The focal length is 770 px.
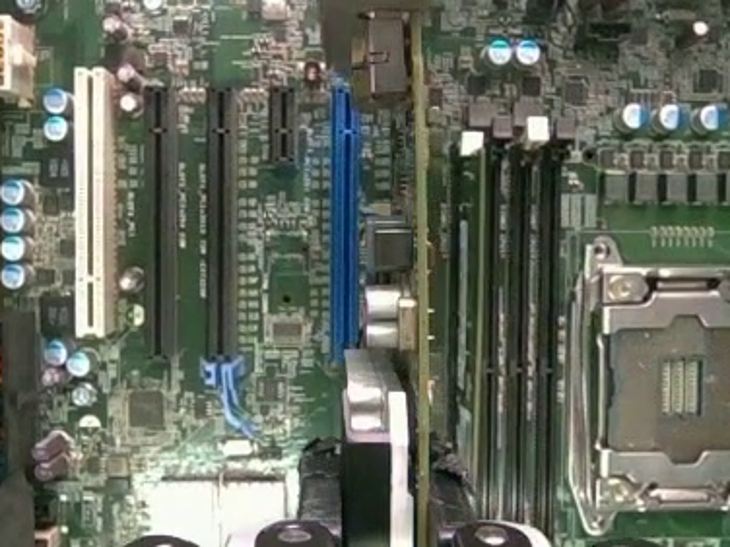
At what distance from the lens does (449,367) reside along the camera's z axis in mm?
261

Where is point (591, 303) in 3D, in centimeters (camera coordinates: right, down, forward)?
(7.6, 1.0, 26.1)

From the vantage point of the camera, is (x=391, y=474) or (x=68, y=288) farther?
(x=68, y=288)

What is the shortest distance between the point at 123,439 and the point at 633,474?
6.84 inches

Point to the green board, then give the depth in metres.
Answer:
[247,410], 0.260 metres

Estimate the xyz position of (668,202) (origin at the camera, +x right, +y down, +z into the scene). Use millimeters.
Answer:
(102, -24, 259)

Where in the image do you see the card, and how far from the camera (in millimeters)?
[377,542], 134 millimeters

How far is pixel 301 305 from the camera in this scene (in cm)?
25.8

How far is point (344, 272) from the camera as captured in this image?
0.26 m

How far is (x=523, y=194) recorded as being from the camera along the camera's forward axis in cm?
25.6

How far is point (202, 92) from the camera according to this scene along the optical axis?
0.822 feet

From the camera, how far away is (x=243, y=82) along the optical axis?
252 millimetres

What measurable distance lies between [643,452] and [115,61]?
0.22m

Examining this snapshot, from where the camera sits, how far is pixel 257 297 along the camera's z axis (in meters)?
0.26

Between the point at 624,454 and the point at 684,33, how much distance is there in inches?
5.65

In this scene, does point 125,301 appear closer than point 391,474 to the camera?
No

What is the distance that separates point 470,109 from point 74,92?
132 mm

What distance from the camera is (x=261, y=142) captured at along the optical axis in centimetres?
25.4
